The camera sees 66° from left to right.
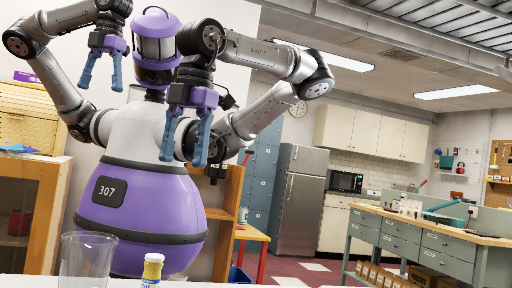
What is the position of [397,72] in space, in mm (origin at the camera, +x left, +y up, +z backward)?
(-1622, 820, -4538)

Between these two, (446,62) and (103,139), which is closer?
(103,139)

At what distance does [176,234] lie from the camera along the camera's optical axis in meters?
1.095

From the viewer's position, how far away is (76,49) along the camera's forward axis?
199.2 cm

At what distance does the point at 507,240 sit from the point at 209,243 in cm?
208.7

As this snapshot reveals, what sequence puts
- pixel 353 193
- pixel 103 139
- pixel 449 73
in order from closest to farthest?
1. pixel 103 139
2. pixel 449 73
3. pixel 353 193

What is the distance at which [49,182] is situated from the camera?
1.488m

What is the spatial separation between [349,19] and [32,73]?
2.083 m

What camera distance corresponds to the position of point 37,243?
1.477 metres

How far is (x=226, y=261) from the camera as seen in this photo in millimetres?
2015

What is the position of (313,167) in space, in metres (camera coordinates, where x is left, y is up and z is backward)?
(-0.743, -0.304, -5.114)

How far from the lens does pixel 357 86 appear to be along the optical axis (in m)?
5.565

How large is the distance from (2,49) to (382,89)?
15.407ft

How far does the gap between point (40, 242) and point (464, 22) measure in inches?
60.86

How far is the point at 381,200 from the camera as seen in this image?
4.221 m

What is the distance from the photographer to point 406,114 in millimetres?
6338

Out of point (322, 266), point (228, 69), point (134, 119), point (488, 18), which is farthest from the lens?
point (322, 266)

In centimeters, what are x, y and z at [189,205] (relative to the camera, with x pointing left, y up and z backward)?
(19.3, -17.8, -114.6)

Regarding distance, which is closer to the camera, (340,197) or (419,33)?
(419,33)

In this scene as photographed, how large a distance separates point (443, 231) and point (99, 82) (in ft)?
8.339

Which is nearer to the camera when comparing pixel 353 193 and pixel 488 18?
pixel 488 18

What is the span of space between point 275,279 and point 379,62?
8.302 feet

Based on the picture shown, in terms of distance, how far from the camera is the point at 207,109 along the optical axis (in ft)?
2.240
